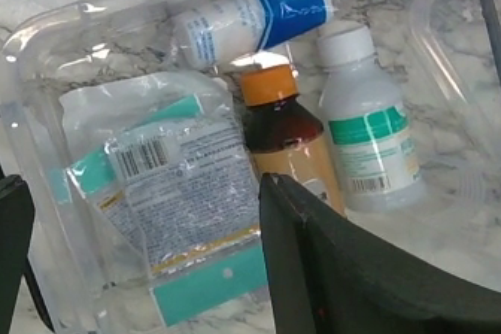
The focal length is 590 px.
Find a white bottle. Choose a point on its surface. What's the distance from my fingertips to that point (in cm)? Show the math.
Where the fingertips would meet: pixel (144, 186), depth: about 14.9 cm
White bottle: pixel (361, 105), depth: about 30.9 cm
Forward = object depth - fingertip depth = 30.9 - 14.9 = 16.0 cm
Right of the fingertips: about 10.7 cm
Down from the fingertips: about -2.3 cm
Total distance = sqrt(forward^2 + right^2 + down^2) = sqrt(16.0^2 + 10.7^2 + (-2.3)^2) = 19.4 cm
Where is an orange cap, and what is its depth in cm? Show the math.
Pixel: (272, 84)
Edge pixels: (243, 90), (294, 79)
Size in pixels = sqrt((294 - 243)^2 + (90 - 79)^2) = 52 px
Real size: about 2.7 cm
Depth = focal length * real size / size in pixels = 590 * 2.7 / 52 = 30.6 cm
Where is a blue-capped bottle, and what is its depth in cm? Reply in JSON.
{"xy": [231, 27], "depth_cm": 30.1}
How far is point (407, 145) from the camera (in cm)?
31.4
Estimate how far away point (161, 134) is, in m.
0.300
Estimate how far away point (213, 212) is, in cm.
29.7
